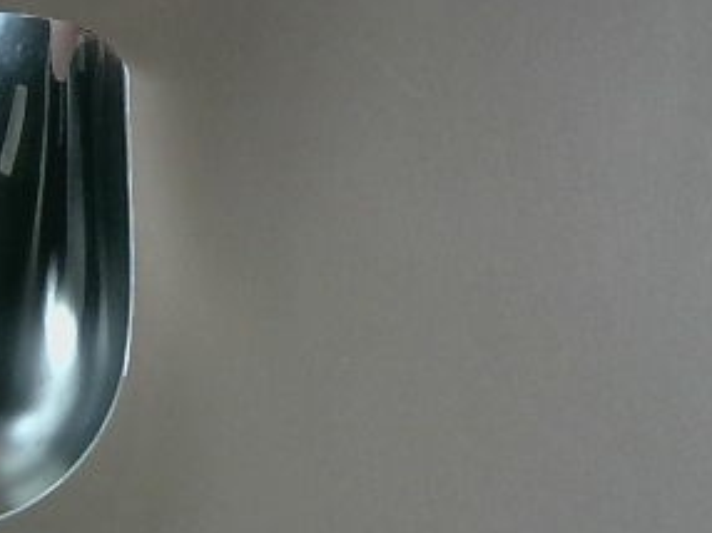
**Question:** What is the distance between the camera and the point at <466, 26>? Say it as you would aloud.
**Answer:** three hundred forty-seven millimetres

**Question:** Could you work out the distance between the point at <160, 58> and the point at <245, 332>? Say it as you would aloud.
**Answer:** eighty-seven millimetres

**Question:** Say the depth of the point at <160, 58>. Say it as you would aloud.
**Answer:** three hundred forty-six millimetres

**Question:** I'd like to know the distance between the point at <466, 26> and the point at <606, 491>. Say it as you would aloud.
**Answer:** one hundred forty-seven millimetres

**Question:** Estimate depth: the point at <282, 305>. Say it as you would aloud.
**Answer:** three hundred fifty-one millimetres

